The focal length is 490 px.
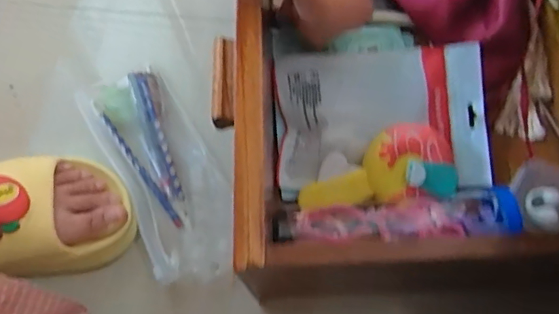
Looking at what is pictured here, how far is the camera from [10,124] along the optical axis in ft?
1.727

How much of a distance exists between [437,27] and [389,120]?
124 millimetres

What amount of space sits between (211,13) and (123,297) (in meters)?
0.308

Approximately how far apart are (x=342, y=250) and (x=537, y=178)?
222 millimetres

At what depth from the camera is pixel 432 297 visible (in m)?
0.406

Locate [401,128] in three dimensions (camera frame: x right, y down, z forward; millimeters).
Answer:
(98, -23, 396)

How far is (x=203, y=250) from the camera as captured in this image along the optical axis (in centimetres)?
43.8

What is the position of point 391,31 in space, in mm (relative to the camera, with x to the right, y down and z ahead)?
(111, -126, 492)

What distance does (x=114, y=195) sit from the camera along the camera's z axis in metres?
0.433

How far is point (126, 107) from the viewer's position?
48.4 centimetres

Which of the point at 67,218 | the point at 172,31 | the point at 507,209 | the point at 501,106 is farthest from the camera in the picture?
the point at 172,31

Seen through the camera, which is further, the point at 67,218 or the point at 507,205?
the point at 67,218

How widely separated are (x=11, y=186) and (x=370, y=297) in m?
0.305

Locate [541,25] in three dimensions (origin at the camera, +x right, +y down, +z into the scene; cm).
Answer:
(24.0, -12.0, 45.3)

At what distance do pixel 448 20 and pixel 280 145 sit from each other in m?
0.198

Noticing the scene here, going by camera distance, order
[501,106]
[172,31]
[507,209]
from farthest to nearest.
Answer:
1. [172,31]
2. [501,106]
3. [507,209]

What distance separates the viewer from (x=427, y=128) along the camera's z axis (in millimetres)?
397

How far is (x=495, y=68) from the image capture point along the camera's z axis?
1.500ft

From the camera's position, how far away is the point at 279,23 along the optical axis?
1.602 feet

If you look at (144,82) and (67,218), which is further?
(144,82)

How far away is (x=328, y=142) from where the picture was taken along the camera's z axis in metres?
0.420

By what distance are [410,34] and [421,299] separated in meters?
0.253

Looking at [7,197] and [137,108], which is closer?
[7,197]
